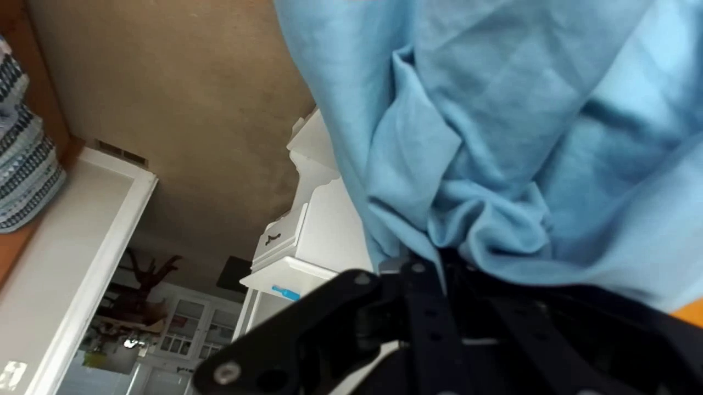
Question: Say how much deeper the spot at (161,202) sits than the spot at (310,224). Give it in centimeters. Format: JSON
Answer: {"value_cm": 138}

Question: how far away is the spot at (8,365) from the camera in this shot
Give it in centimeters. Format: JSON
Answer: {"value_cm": 175}

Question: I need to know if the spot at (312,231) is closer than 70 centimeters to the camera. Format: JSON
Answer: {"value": false}

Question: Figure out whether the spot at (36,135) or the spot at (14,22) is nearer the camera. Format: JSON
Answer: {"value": "spot at (14,22)"}

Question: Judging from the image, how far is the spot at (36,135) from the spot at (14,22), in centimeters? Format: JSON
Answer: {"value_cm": 41}

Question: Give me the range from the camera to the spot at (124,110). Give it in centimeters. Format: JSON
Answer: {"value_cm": 170}

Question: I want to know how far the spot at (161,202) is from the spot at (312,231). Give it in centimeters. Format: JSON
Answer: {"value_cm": 175}

